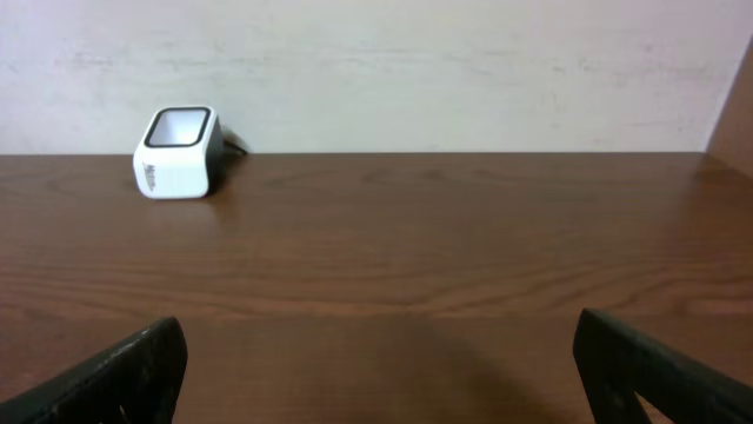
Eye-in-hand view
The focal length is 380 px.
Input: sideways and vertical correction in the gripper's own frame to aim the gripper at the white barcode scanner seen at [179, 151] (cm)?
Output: 23.7 to the left; 5.4 down
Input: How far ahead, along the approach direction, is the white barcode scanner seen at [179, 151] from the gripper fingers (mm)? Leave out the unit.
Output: 374
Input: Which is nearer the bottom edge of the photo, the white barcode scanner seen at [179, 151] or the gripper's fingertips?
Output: the gripper's fingertips
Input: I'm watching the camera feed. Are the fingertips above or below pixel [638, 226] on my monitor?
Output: below
